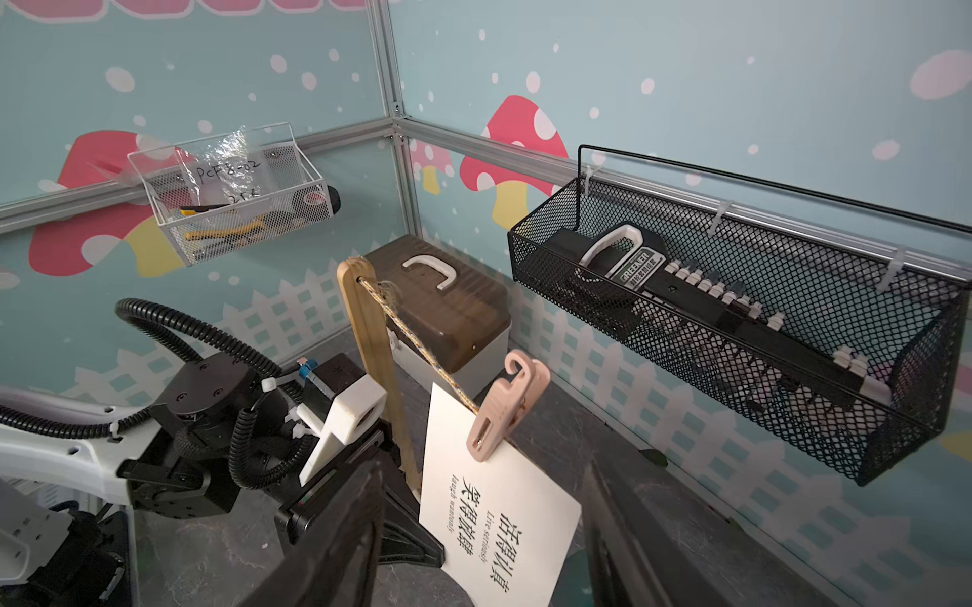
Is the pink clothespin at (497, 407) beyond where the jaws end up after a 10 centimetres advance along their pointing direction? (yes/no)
No
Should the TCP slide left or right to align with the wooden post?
Left
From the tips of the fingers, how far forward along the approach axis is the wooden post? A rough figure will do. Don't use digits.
Nineteen centimetres
